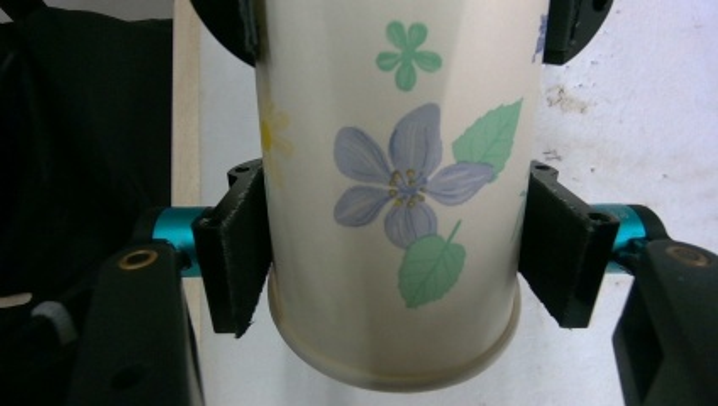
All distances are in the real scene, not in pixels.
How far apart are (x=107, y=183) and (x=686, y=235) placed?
13.65 inches

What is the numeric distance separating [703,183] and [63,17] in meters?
0.433

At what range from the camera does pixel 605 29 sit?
7.63 inches

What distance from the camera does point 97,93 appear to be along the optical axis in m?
0.267

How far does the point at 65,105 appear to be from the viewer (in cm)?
25.8

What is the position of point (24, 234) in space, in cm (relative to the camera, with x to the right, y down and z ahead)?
(-21.3, 2.0, 23.4)

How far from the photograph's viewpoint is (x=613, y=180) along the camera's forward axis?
17.6 centimetres

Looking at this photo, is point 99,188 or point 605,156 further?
point 99,188

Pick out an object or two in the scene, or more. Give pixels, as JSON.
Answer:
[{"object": "cup", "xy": [390, 186]}]

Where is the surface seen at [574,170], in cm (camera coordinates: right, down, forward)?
(10.3, -1.5, 17.5)

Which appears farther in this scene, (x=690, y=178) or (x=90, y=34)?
(x=90, y=34)

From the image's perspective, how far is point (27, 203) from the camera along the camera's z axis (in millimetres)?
236

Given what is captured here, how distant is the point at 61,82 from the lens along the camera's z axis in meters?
0.261

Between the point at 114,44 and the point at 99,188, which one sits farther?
the point at 114,44

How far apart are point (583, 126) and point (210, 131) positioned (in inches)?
6.98

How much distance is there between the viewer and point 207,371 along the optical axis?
0.472 feet

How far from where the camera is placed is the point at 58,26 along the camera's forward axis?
0.909 ft

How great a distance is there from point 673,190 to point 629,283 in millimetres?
54
